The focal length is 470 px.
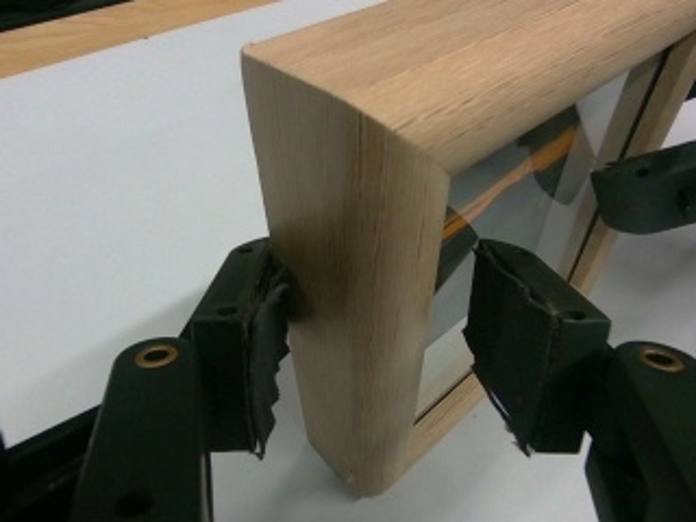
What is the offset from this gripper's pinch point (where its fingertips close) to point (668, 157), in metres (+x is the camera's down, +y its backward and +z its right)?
(-0.034, -0.007, 0.075)

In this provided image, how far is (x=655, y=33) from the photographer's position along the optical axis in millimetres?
91

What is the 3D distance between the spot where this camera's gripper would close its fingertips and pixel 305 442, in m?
0.065

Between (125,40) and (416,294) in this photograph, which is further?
(125,40)

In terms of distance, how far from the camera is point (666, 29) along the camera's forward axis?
0.093 meters

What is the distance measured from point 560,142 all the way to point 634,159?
0.028 meters

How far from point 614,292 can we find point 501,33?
0.158m

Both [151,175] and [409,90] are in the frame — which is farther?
[151,175]

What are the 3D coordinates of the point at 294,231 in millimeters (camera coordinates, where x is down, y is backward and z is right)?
(-5, -83, -9)

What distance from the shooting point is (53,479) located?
5.9 cm

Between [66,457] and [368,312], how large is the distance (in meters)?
0.048

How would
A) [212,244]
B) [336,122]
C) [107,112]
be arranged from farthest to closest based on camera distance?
[107,112], [212,244], [336,122]

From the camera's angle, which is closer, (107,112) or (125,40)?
(107,112)

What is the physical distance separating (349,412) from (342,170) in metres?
0.059

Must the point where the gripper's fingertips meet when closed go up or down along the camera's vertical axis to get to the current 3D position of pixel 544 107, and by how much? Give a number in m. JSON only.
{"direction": "up", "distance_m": 0.032}

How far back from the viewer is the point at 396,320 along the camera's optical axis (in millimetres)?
80

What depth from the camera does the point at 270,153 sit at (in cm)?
7.8

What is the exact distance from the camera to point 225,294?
78 millimetres

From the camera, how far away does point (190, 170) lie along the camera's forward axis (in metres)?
0.222

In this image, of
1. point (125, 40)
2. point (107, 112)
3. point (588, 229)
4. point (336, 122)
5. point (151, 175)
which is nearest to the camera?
point (336, 122)

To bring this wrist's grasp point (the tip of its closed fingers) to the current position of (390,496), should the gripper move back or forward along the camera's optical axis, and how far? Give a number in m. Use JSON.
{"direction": "forward", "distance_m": 0.028}

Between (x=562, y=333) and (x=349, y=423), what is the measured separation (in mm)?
54

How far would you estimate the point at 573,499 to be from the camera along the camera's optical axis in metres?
0.146

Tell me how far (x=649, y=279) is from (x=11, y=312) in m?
0.255

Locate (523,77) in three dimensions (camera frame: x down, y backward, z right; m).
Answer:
(-0.027, -0.069, 0.025)

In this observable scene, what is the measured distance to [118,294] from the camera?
17.7 centimetres

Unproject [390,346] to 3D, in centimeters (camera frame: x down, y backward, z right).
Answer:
(1.5, -8.5, 0.7)
